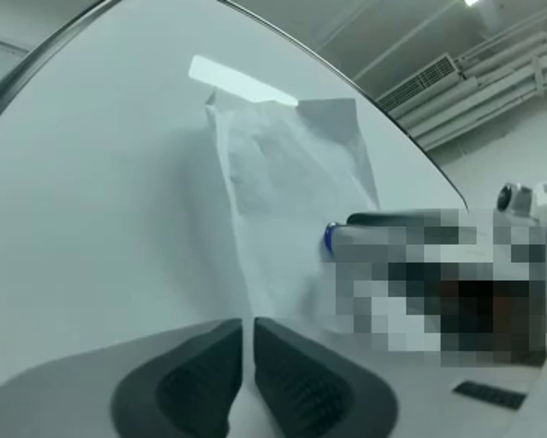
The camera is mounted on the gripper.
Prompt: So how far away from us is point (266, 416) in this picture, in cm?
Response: Roughly 11.0 centimetres.

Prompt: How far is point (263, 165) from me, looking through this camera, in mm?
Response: Roughly 171 millimetres.

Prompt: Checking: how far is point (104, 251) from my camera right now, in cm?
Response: Roughly 9.3 centimetres.

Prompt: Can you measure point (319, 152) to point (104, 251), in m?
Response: Roughly 0.203 metres.

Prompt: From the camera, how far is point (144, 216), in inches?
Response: Roughly 4.4 inches.

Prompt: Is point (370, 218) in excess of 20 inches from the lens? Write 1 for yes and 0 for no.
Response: 0

